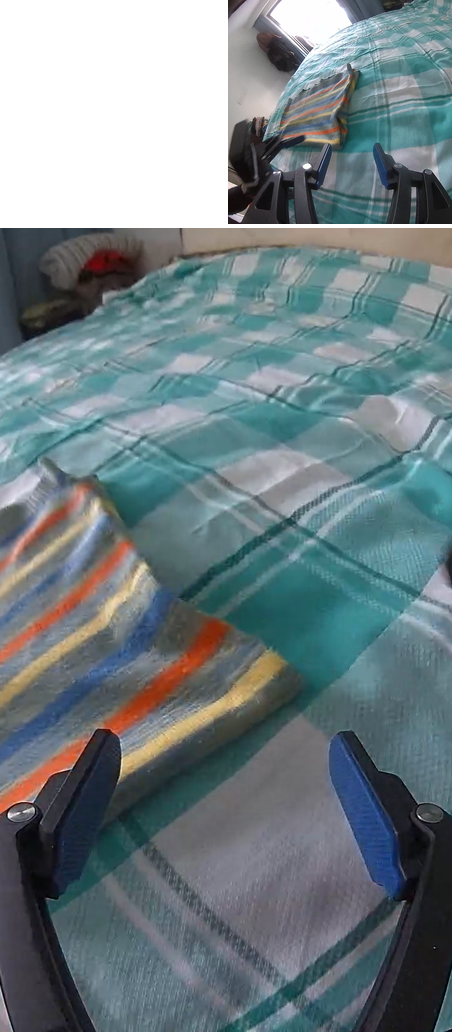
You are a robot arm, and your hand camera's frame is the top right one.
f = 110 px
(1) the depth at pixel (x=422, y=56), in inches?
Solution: 7.9 in from the camera.
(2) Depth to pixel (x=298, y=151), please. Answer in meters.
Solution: Its depth is about 0.260 m.
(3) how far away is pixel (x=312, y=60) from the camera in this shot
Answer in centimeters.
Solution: 80.0 cm or so.
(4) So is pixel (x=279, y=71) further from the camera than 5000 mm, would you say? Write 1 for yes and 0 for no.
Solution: 0
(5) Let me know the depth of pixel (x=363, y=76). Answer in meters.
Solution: 0.283 m.
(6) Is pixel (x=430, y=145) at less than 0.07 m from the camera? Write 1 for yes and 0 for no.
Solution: 0
